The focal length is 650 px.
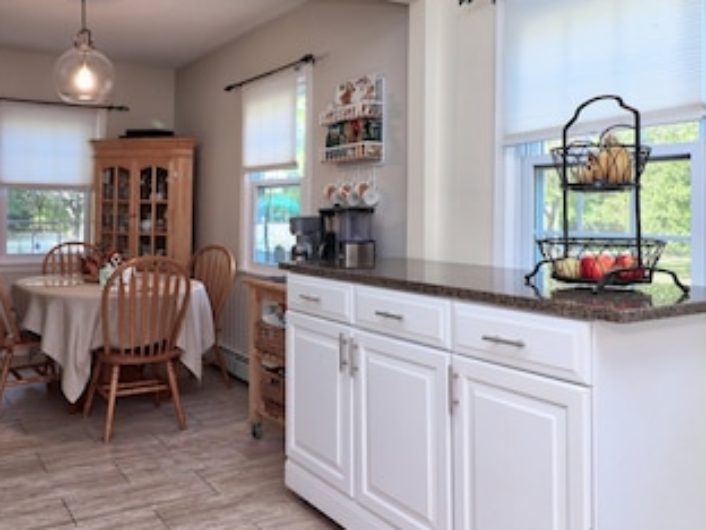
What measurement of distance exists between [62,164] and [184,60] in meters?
1.38

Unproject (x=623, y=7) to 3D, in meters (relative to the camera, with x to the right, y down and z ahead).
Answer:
(0.94, -0.91, 2.35)

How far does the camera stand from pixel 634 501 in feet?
5.75

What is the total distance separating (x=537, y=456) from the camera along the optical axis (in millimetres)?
1770

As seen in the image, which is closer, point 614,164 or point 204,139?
point 614,164

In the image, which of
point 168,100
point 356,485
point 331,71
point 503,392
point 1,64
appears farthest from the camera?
point 168,100

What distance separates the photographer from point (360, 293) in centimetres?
237

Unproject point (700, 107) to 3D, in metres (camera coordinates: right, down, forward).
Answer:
(1.08, -0.51, 2.16)

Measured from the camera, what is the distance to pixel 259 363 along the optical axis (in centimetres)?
343

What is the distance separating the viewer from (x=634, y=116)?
6.99 feet

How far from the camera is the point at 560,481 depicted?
172 centimetres

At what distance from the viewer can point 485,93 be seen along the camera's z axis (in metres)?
2.89

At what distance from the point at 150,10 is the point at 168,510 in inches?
119

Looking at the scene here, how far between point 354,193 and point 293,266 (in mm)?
1007

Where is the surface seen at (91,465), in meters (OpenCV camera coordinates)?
(-1.23, 0.93, 3.00)

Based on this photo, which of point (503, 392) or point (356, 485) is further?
point (356, 485)

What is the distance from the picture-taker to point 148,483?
2.85 metres

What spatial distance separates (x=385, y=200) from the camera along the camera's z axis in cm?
347

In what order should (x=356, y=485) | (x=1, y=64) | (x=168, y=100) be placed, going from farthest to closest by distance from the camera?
(x=168, y=100), (x=1, y=64), (x=356, y=485)

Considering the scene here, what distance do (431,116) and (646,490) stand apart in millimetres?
1867

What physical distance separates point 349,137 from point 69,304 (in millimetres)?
1784

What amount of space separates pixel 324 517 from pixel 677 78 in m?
2.02
